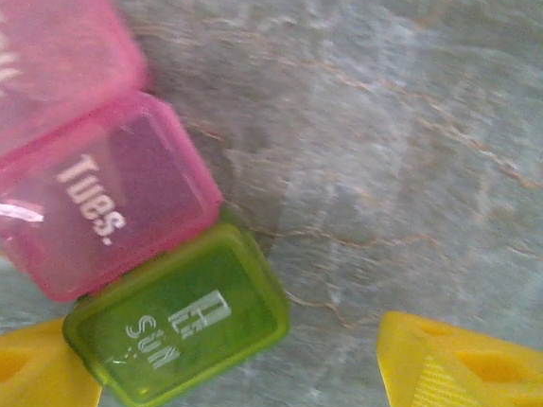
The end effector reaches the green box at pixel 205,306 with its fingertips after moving 0.3 inches left, 0.8 inches up and 0.5 inches back.
